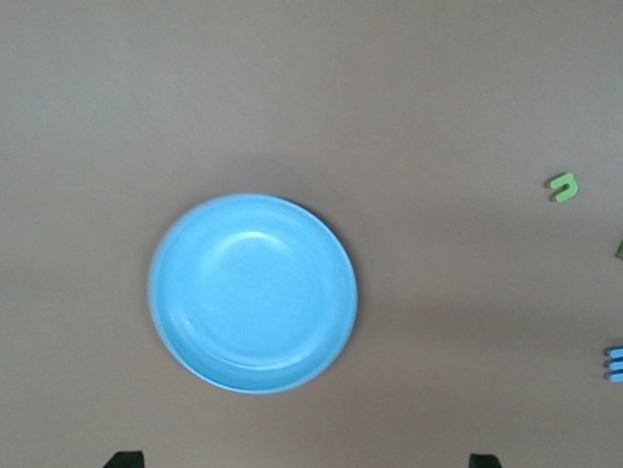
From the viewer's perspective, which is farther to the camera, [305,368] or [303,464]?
[303,464]

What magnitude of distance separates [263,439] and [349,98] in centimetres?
36.5

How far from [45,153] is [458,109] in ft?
1.31

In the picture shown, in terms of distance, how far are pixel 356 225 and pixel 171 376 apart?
251mm

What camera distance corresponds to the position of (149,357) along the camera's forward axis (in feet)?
1.88

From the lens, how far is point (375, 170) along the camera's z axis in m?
0.54

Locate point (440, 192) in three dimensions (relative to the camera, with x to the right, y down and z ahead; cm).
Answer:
(12.7, -4.0, 53.8)

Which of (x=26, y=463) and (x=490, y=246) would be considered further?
(x=26, y=463)

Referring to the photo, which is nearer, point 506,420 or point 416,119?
point 416,119

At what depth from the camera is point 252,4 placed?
0.52 meters

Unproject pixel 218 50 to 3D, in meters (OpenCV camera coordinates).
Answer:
(-0.086, -0.170, 0.528)

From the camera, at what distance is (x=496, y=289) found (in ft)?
1.80

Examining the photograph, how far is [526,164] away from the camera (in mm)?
532

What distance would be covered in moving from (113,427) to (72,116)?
32.3 cm

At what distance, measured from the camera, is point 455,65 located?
0.52 m

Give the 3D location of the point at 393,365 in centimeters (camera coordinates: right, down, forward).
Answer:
(8.6, 13.9, 56.5)

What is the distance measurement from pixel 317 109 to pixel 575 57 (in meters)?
0.25

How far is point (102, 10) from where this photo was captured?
527 mm

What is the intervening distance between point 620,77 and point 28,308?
2.067 ft

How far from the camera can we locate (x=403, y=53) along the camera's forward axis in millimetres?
522

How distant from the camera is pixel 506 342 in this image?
55.7 cm
